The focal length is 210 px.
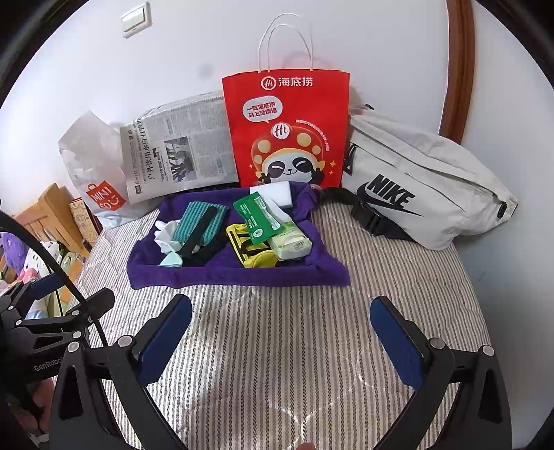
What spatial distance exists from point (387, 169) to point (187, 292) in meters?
0.42

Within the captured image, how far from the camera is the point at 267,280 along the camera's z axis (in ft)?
1.05

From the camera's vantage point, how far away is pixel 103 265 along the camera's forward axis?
1.242 ft

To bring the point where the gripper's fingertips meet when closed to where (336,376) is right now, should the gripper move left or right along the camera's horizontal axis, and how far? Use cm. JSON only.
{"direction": "right", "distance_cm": 7.2}

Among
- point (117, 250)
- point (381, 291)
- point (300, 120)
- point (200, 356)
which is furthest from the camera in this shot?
point (117, 250)

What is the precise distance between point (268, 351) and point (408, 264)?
0.28 metres

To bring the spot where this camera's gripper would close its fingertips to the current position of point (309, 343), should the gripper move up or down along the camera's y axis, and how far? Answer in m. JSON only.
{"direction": "down", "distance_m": 0.113}

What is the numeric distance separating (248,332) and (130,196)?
381 millimetres

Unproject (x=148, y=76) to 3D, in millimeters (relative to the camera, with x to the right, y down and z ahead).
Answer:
(-318, -379, 324)

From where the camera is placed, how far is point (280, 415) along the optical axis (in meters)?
0.20

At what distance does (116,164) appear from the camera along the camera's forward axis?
1.135ft

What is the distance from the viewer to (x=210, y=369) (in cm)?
24.4

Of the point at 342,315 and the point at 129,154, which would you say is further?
the point at 129,154

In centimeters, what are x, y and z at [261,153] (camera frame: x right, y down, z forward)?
(-4.0, -16.7, 40.8)

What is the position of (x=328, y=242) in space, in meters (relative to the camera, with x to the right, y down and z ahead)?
(0.087, 0.013, 0.386)

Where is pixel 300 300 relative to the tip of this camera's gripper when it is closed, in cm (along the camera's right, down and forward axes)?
(2.7, 6.2, 18.2)

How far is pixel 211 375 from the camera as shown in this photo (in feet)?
0.78

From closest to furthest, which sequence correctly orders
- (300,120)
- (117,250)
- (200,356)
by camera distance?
(200,356) < (300,120) < (117,250)

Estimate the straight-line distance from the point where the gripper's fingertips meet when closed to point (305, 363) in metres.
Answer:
0.18

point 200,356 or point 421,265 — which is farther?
point 421,265

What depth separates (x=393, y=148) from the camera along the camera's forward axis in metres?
0.33

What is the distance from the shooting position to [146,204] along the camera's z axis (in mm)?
467

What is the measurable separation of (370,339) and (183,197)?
1.554 ft

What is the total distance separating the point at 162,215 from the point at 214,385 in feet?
1.19

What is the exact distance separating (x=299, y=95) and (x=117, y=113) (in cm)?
47.6

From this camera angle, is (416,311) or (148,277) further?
(148,277)

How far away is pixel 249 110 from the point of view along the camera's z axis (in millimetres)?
346
